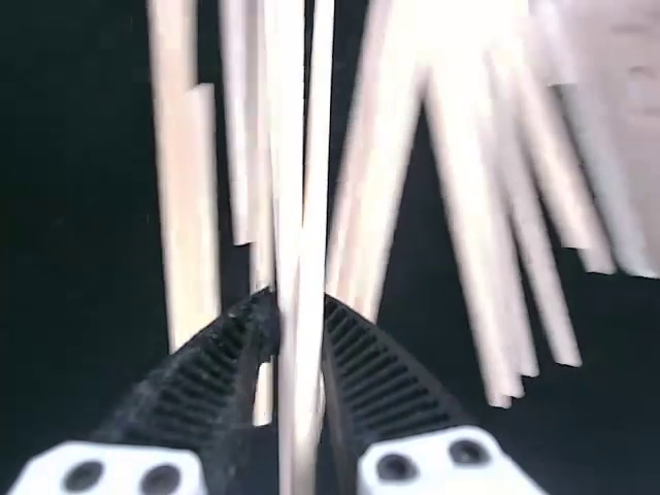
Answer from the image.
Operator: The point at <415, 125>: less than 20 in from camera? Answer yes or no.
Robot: yes
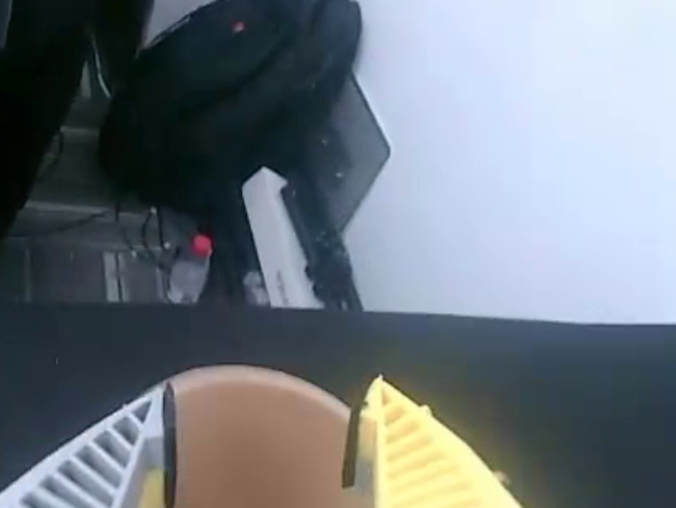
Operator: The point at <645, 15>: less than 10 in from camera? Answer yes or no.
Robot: no
